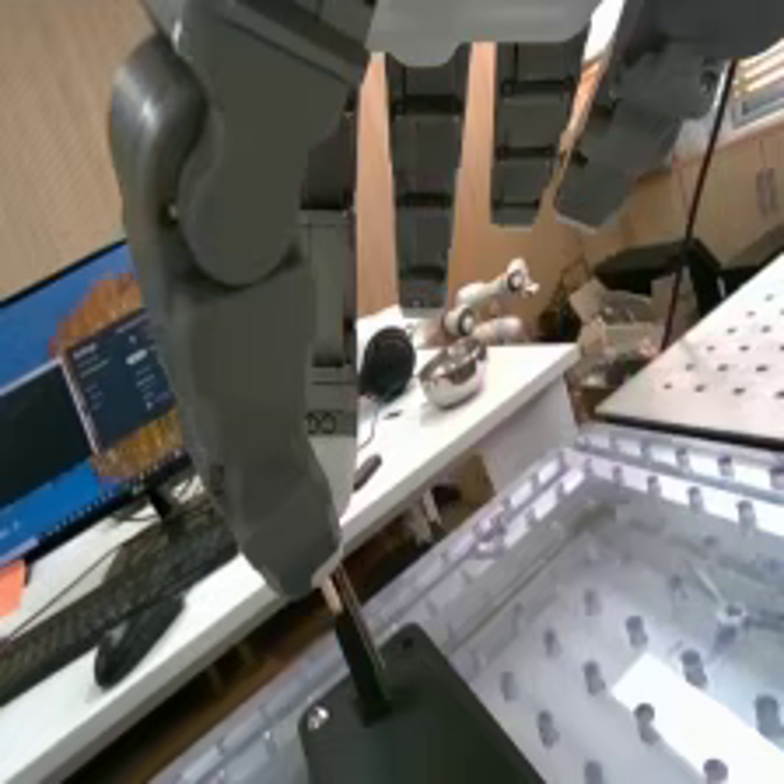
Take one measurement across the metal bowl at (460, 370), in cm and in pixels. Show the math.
Physical size ≈ 10.3 cm
Opposite edges: (423, 390), (486, 358)
Apparent size = √((486 − 423)² + (390 − 358)²) = 71 px
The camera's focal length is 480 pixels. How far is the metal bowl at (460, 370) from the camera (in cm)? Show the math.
Depth = focal length × physical size / apparent size = 480 × 10.3 / 71 = 69.6 cm
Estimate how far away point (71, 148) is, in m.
2.243
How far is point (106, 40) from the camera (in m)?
2.299
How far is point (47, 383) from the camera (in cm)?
81.1
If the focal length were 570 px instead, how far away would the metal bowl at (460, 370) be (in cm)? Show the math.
Depth = focal length × physical size / apparent size = 570 × 10.3 / 71 = 82.7 cm
